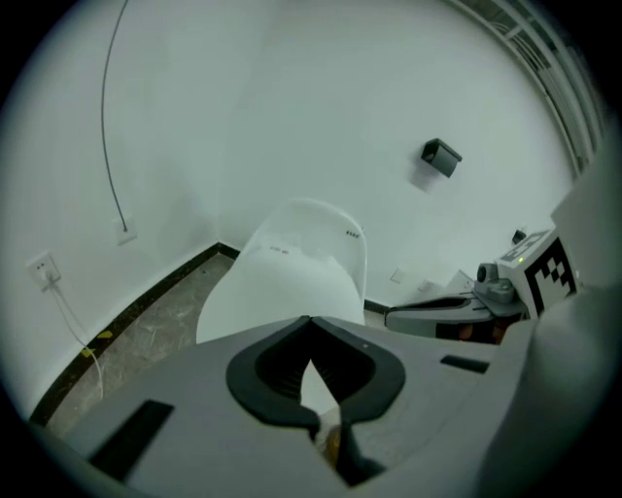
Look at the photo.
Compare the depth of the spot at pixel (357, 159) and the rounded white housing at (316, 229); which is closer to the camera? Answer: the rounded white housing at (316, 229)
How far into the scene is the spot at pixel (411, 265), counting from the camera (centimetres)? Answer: 83.7 centimetres
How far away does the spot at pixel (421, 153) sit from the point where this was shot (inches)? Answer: 22.8 inches
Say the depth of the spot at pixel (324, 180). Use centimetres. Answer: 72.4 centimetres
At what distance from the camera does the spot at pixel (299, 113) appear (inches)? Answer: 23.4 inches
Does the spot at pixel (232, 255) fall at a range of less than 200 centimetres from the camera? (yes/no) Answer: yes
